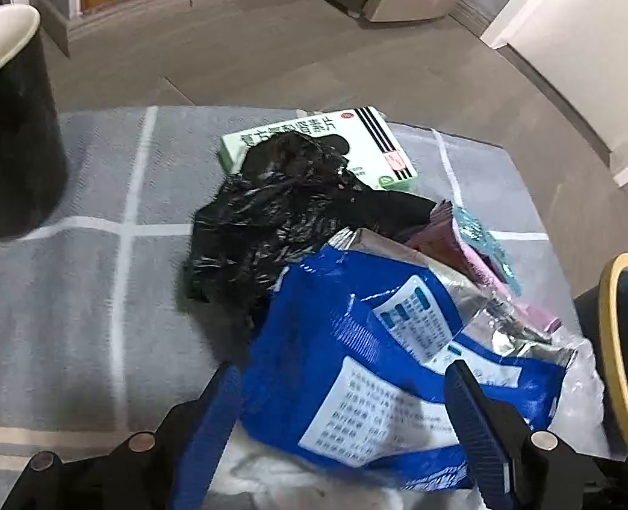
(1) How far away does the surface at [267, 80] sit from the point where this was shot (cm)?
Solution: 63.5
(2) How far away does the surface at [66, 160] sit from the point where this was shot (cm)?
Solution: 19.2
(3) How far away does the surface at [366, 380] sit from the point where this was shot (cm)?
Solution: 11.3
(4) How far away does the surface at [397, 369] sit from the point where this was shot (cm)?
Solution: 12.1
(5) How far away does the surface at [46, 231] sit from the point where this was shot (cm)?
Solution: 18.0
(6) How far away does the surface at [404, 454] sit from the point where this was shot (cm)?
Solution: 12.3
